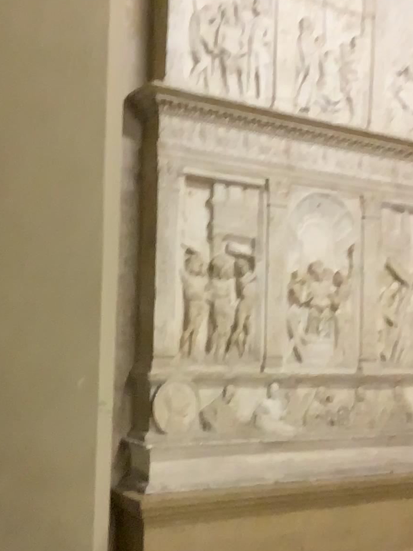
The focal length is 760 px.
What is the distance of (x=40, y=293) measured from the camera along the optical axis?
139 inches

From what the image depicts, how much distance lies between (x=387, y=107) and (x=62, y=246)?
2.58 m

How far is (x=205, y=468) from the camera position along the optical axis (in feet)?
13.4

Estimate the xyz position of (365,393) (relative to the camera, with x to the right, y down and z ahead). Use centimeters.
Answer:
(102, 76, 489)

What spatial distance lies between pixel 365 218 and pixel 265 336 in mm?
1119

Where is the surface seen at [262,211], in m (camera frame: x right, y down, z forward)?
(0.33, -0.38, 4.56)

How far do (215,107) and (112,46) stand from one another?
67cm

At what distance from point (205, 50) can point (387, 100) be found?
1.43 m

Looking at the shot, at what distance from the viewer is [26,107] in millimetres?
3515

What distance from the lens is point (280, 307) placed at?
4.60m

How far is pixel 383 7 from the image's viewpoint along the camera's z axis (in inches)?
204

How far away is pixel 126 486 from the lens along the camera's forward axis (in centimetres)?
396

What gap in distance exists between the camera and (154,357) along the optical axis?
4.11 m

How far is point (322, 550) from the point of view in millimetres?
4484

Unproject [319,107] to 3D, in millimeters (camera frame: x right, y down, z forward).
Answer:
(686, -1018, 4775)

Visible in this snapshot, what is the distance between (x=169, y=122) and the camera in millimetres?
4181

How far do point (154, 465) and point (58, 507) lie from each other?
61 centimetres

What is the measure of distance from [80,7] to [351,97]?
1.97 metres
